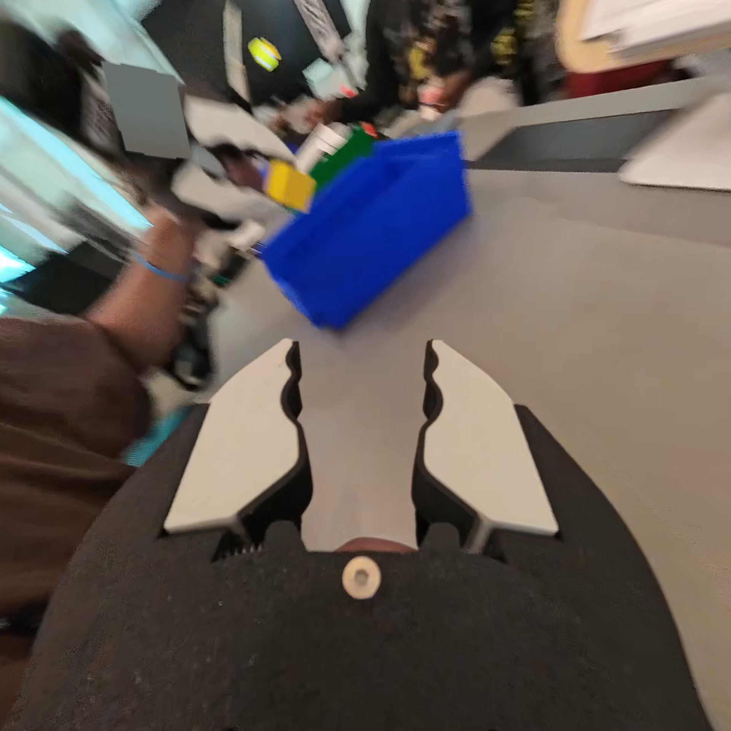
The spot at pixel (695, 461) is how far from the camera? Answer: 17.3cm.
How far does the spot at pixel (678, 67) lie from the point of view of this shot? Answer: 74.1cm.
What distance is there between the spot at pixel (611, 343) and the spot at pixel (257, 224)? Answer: 130.4cm.
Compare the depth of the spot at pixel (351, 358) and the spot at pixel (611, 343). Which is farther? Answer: The spot at pixel (351, 358).
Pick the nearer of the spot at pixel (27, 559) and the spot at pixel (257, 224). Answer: The spot at pixel (27, 559).
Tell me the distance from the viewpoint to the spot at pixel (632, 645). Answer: 4.6cm.
